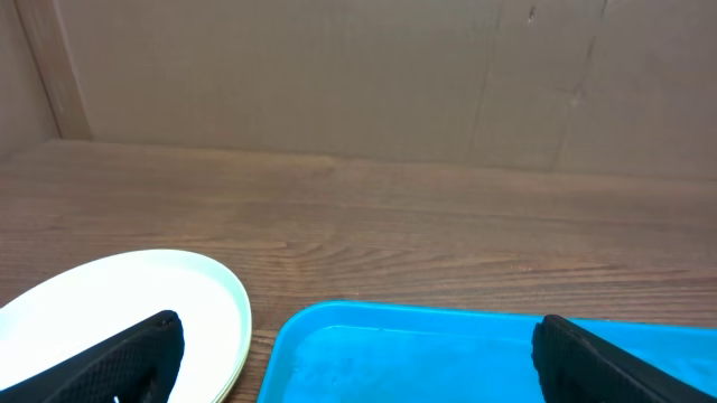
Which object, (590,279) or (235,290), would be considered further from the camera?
(590,279)

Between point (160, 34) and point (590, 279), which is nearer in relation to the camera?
point (590, 279)

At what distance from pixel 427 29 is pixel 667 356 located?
1.557ft

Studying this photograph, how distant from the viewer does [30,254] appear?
36.7 centimetres

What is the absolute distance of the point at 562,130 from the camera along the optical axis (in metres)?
0.592

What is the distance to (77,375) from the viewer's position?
0.061m

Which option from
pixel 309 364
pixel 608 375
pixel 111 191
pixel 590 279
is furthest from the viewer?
pixel 111 191

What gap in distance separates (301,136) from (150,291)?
14.76 inches

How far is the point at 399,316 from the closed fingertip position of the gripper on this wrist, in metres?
0.218

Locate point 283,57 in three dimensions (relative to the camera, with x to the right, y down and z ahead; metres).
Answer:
(-0.119, -0.225, 0.564)

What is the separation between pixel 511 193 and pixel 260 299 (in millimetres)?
393

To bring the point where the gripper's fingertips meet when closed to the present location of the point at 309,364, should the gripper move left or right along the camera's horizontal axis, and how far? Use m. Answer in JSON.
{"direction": "left", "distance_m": 0.037}

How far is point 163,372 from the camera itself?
8.6cm

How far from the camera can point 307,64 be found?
0.567 metres

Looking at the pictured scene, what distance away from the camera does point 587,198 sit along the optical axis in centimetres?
53.5

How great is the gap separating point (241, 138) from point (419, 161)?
12.22 inches

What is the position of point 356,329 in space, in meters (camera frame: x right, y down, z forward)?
(-0.003, 0.105, 0.299)

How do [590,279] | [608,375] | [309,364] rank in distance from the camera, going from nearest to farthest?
[608,375], [309,364], [590,279]

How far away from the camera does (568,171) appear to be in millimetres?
618

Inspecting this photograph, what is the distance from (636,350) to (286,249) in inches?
13.11

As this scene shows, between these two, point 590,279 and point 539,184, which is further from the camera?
point 539,184

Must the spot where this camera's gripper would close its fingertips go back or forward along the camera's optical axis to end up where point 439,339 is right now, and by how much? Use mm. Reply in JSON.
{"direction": "forward", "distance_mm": 200}

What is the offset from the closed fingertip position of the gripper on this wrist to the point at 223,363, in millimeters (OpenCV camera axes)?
(-95, 79, 158)

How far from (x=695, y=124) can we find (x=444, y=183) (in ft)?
1.373

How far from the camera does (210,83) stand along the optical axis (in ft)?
1.933

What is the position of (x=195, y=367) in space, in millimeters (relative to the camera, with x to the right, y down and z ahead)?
(-117, 117, 255)

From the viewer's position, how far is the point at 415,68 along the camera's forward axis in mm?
560
